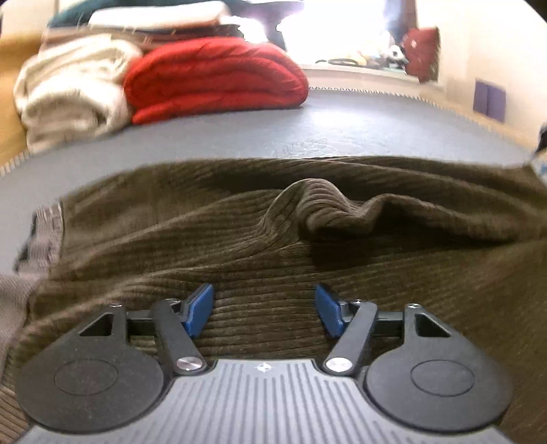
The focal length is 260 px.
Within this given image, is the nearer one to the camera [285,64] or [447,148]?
[447,148]

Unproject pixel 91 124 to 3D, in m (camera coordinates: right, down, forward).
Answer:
(-0.588, -0.364, 0.638)

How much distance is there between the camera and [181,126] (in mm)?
618

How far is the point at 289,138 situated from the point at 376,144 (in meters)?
0.175

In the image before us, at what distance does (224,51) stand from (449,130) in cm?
75.1

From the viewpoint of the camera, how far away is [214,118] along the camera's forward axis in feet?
2.199

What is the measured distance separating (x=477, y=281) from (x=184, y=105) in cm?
81.7

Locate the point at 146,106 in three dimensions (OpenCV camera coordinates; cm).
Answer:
(-39.2, -41.3, 68.1)

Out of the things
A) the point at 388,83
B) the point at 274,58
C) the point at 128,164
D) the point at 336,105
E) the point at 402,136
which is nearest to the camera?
the point at 128,164

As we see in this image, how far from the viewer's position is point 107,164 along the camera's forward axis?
1.432 ft

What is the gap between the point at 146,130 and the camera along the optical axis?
639 millimetres

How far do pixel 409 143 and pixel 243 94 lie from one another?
1.644 feet

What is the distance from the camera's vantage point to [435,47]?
0.968m

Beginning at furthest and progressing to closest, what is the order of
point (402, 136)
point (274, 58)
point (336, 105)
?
point (336, 105)
point (274, 58)
point (402, 136)

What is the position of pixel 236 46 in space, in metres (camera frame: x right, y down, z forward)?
(-0.088, -0.535, 0.580)

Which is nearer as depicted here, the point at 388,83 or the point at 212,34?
the point at 212,34

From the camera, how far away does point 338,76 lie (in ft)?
3.807

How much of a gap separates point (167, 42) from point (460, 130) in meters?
1.073

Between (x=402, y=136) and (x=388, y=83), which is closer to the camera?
(x=402, y=136)

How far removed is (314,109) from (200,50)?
400mm

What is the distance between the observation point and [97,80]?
1.920 ft

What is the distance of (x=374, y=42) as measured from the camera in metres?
1.189

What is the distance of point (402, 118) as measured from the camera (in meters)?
0.694
